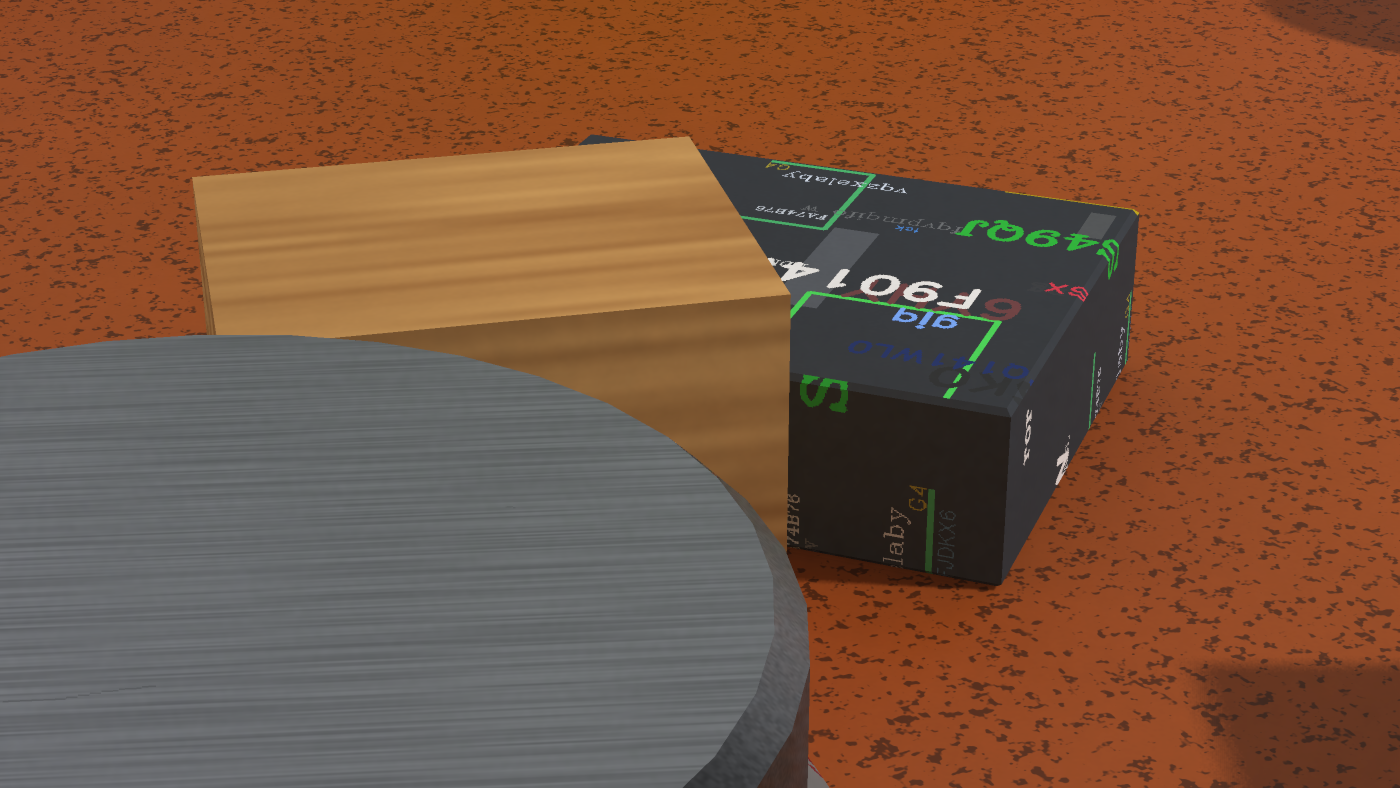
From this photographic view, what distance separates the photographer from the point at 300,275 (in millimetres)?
276

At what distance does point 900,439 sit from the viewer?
0.33 m

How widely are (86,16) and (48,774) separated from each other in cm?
43.9

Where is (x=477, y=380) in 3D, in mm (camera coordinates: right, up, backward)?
(-15, 1, -173)

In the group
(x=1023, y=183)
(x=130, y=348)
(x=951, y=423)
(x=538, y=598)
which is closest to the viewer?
(x=538, y=598)

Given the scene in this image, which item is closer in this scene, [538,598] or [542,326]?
[538,598]

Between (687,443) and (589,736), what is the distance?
14.2 cm

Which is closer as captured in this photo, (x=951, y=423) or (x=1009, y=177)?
(x=951, y=423)

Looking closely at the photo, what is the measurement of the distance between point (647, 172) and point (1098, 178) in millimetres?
180

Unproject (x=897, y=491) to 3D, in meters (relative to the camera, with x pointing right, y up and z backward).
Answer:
(0.025, -0.013, -0.335)

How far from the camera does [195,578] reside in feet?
0.49

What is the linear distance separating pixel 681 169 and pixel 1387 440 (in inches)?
4.98

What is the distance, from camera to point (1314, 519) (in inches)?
13.88

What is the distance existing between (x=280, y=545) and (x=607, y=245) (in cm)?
13.3

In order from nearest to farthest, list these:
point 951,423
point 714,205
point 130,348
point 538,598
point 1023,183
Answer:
point 538,598
point 130,348
point 714,205
point 951,423
point 1023,183

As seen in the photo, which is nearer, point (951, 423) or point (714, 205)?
point (714, 205)

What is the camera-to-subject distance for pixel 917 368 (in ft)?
1.10

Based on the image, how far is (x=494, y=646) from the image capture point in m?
0.14

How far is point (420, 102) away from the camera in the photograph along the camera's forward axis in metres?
0.50

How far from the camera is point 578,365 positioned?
0.885ft

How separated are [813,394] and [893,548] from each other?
2.3cm

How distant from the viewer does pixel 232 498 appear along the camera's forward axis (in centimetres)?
15.9

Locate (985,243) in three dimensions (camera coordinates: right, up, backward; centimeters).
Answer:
(4.1, 2.1, -37.3)
